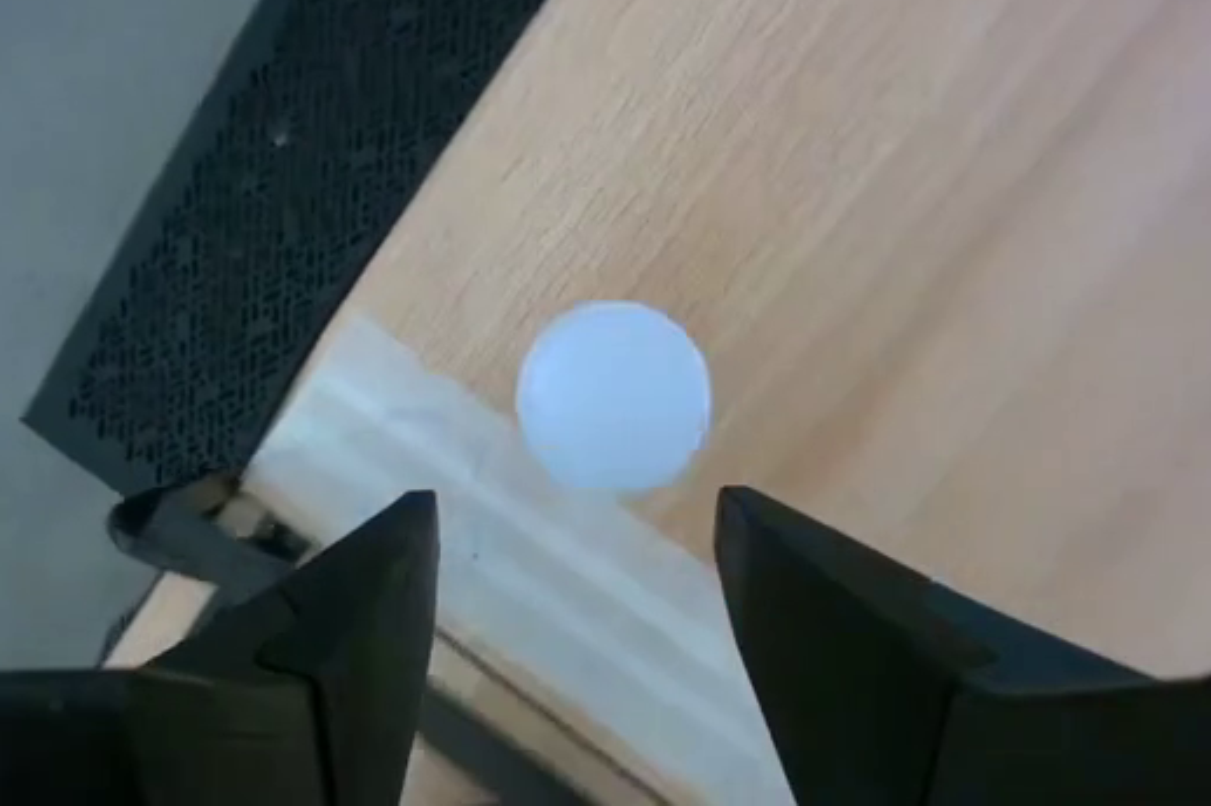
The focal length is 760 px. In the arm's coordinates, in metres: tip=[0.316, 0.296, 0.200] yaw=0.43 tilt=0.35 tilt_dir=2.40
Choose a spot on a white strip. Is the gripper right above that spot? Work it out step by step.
White strip: at (523, 575)
Where the gripper would land: (591, 470)
Gap right in the picture ≈ -0.016 m
Gap up in the picture ≈ -0.025 m
Picture right, in the arm's axes = (cos(yaw), sin(yaw)) = (cos(0.43), sin(0.43)) = (0.909, 0.417)
Picture up, in the arm's axes = (-sin(yaw), cos(yaw)) = (-0.417, 0.909)
Move = gap right · picture right + gap up · picture up = -0.016 · (0.909, 0.417) + (-0.025) · (-0.417, 0.909) = (-0.004, -0.029) m
Goal = tip + move = (0.316, 0.296) + (-0.004, -0.029) = (0.312, 0.267) m
Distance to move = √((-0.004)² + (-0.029)²) = 0.029 m
Lined up (within 0.02 m)? 0.029 ≥ 0.02, so no
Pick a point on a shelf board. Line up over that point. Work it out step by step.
Shelf board: at (874, 242)
Where the gripper would land: (591, 470)
Gap right in the picture ≈ 0.057 m
Gap up in the picture ≈ 0.048 m
Picture right, in the arm's axes = (cos(yaw), sin(yaw)) = (cos(0.43), sin(0.43)) = (0.909, 0.417)
Picture up, in the arm's axes = (-sin(yaw), cos(yaw)) = (-0.417, 0.909)
Move = gap right · picture right + gap up · picture up = 0.057 · (0.909, 0.417) + 0.048 · (-0.417, 0.909) = (0.032, 0.067) m
Goal = tip + move = (0.316, 0.296) + (0.032, 0.067) = (0.348, 0.363) m
Distance to move = √(0.032² + 0.067²) = 0.074 m
Lined up before moving (within 0.02 m)? 0.074 ≥ 0.02, so no
